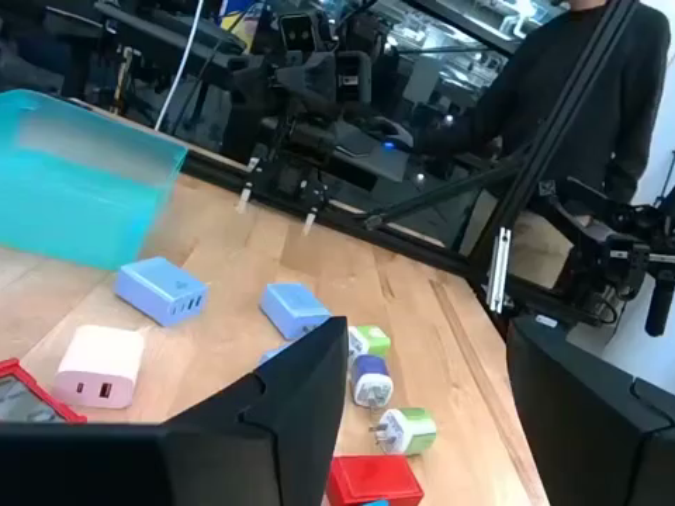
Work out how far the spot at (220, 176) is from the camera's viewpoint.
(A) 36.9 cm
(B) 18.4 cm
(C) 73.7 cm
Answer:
C
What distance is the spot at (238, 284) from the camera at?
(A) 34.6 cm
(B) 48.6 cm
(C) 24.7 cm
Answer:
B
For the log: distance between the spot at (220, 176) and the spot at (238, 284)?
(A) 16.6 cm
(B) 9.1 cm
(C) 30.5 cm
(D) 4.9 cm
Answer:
C
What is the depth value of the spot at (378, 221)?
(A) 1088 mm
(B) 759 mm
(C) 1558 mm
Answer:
B
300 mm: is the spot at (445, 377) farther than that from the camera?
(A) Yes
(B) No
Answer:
A
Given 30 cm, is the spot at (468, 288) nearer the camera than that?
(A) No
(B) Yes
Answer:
A
